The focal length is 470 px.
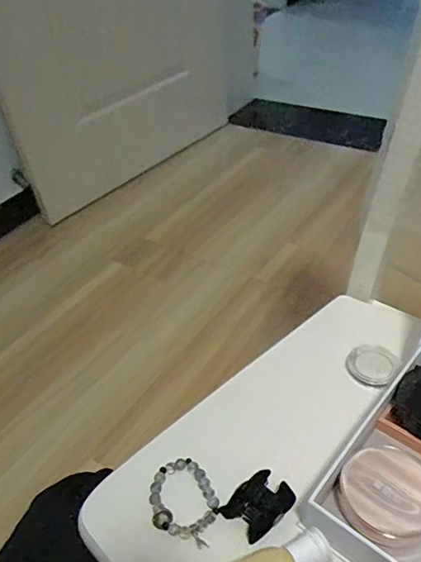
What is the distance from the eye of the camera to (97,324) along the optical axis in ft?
3.688

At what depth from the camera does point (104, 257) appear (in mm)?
1277

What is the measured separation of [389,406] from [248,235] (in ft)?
3.005

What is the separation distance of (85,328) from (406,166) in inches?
33.23

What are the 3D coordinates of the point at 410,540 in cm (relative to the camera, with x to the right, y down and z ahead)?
(14.6, 18.9, 32.7)

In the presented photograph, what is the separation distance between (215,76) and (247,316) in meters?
1.178

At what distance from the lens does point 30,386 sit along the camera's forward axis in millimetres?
991

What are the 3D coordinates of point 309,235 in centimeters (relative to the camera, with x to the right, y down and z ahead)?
(27.2, -12.1, 130.0)

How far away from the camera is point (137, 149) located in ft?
5.837

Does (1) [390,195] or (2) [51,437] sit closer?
(1) [390,195]

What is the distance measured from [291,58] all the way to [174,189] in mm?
1158

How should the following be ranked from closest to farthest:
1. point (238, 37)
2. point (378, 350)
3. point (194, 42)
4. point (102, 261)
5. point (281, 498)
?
point (281, 498) < point (378, 350) < point (102, 261) < point (194, 42) < point (238, 37)

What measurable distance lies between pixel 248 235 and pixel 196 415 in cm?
89.7

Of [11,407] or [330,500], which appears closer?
[330,500]

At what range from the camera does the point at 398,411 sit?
1.309 feet

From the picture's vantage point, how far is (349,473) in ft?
1.137

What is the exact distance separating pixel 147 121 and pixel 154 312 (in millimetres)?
902

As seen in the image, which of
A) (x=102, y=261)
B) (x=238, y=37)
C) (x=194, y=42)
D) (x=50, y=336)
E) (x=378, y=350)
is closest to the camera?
(x=378, y=350)

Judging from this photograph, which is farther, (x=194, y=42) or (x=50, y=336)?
(x=194, y=42)

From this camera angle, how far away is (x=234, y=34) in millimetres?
1902

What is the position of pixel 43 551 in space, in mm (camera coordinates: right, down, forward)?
(-161, 259, 423)

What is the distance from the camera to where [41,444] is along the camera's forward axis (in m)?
0.865

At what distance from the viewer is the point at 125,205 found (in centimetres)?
145.2
